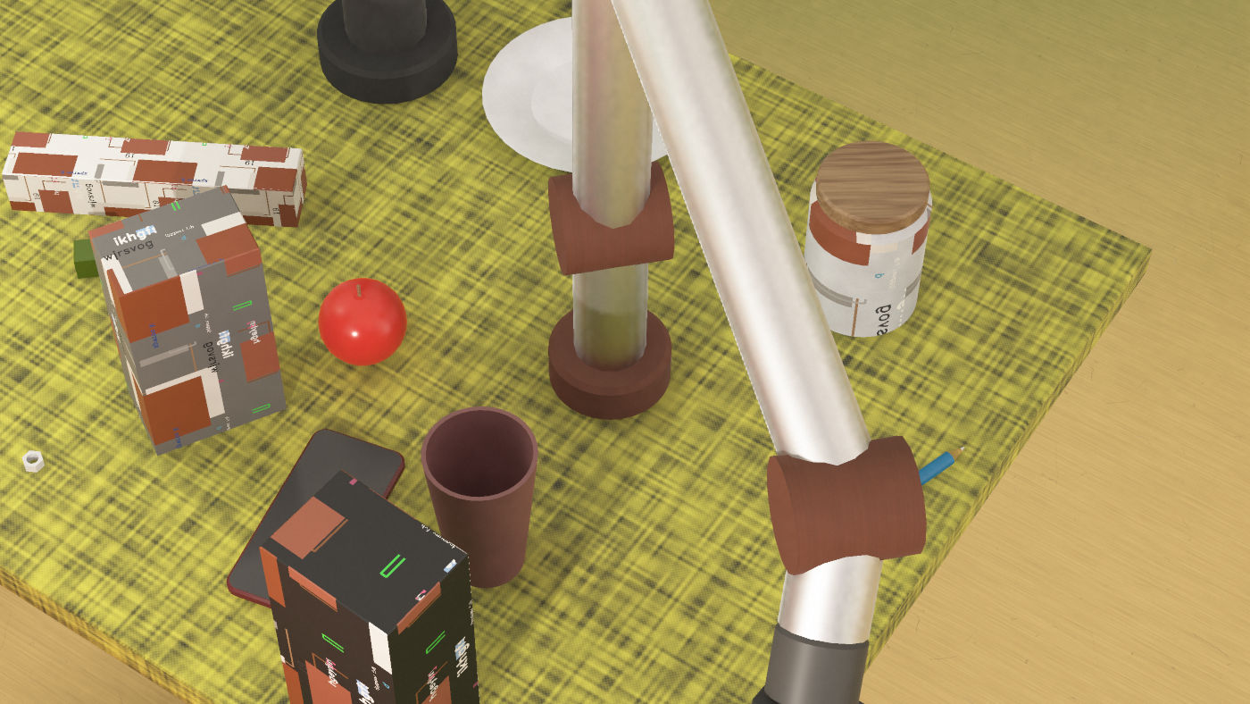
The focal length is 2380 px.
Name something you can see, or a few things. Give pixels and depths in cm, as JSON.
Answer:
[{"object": "jar", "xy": [868, 236], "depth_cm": 160.9}]

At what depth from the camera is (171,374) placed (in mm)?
1568

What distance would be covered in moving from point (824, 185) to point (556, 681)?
1.258 ft

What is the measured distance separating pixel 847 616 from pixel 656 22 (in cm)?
33.4

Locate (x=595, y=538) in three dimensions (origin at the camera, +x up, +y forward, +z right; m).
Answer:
(-0.124, 1.583, -0.020)

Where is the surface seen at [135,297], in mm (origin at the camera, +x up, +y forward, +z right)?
(35, 1498, -309)

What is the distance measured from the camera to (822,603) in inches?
49.70

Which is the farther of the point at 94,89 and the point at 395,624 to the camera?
the point at 94,89

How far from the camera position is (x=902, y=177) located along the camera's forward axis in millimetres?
1621

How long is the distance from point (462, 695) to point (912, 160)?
0.484 meters

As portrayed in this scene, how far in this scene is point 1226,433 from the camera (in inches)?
95.01

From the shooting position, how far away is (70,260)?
173.3cm

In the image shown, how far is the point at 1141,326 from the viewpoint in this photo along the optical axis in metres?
2.501

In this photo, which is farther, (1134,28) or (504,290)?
(1134,28)

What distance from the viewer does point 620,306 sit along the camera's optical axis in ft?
5.168

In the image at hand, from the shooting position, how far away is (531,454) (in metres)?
1.496

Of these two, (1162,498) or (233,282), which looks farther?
(1162,498)

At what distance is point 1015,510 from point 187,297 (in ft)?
3.554
